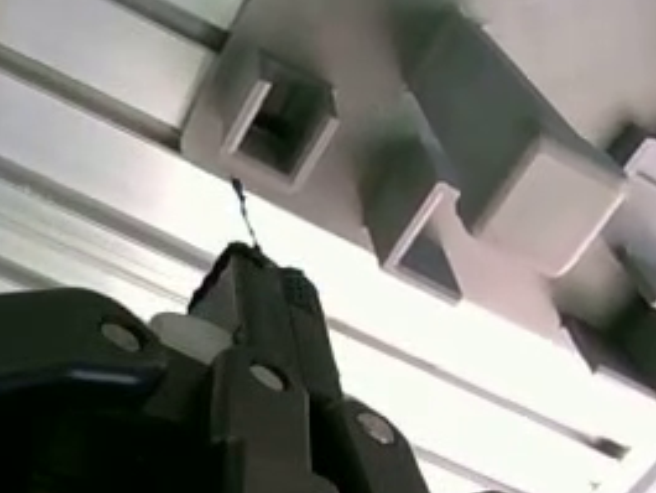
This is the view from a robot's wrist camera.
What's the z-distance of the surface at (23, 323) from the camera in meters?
0.104 m

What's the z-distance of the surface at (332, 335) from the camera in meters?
0.416 m

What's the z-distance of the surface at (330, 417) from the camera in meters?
0.125 m

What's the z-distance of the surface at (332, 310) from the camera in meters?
0.407 m

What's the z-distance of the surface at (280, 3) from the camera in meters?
0.350 m

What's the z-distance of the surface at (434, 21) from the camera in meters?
0.357 m

